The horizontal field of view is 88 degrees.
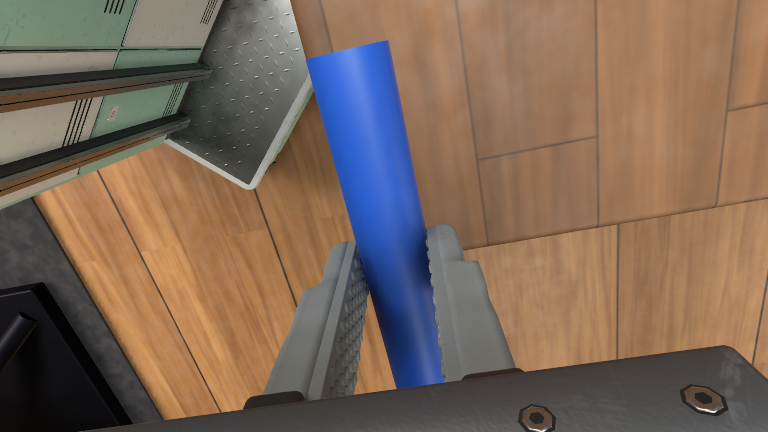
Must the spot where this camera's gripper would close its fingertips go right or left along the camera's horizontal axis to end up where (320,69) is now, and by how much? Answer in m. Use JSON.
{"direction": "left", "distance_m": 0.023}

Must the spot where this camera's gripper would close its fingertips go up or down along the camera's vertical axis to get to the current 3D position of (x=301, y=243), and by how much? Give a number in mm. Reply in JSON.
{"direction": "down", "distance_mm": 78}

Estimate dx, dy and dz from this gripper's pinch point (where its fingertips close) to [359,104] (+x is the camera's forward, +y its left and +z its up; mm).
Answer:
(-38, 12, 47)

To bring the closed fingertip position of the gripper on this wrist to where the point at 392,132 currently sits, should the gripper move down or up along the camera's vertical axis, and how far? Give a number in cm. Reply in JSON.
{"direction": "up", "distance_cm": 4.1}

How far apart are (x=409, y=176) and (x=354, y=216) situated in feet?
0.074

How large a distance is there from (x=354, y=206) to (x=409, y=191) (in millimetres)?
19

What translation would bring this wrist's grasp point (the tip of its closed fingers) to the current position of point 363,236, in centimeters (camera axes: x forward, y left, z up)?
(-1.8, 1.2, 0.8)

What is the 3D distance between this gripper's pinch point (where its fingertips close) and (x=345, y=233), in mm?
1188

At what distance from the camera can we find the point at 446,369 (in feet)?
0.269

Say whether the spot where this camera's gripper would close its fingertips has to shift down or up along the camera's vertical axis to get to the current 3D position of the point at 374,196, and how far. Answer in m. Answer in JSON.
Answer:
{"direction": "up", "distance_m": 0.021}

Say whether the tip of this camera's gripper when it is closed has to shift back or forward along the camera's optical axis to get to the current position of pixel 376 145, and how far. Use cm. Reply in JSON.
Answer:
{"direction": "back", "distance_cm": 3.3}

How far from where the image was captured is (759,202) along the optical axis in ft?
4.043

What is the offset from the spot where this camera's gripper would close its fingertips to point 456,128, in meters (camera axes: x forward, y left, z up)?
(0.249, -0.068, 0.103)

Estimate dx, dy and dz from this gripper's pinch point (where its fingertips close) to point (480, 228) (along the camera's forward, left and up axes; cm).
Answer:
(29.1, -10.2, 0.1)

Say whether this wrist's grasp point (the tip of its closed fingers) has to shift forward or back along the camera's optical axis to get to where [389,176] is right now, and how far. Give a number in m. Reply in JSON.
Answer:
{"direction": "back", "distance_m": 0.029}

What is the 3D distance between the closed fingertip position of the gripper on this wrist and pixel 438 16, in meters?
0.292

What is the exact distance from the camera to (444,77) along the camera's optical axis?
1.256 feet

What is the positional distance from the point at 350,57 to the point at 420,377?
0.117 m

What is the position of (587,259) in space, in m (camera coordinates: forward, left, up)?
(1.333, -0.681, -0.146)

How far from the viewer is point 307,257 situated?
1373 mm
